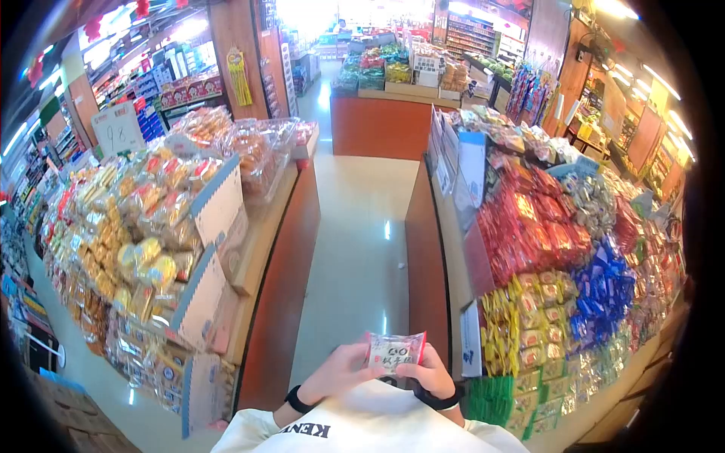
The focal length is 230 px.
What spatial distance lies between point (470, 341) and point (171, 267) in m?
0.830

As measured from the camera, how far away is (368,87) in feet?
6.235

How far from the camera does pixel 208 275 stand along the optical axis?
1.655 ft

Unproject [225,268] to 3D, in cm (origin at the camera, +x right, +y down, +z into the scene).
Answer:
(-37.3, 14.4, 63.9)

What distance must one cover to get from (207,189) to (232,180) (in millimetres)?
138

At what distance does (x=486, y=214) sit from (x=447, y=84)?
189.6cm

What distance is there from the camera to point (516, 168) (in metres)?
0.498

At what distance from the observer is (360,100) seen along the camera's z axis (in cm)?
209.0

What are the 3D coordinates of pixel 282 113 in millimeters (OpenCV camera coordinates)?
(-805, -1354, 2597)

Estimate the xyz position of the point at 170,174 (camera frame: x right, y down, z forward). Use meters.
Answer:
(-0.451, -0.123, 0.461)

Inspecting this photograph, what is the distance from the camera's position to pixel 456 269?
0.791m

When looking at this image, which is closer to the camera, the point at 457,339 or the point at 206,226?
the point at 206,226

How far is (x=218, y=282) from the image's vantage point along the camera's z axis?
58.0 centimetres

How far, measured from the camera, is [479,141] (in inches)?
24.09

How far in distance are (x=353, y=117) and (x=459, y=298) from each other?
2.000 m

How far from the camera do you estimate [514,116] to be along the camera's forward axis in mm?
2593

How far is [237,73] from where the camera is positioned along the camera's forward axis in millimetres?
1905

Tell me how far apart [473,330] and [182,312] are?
761 mm

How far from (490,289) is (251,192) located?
78.5 cm
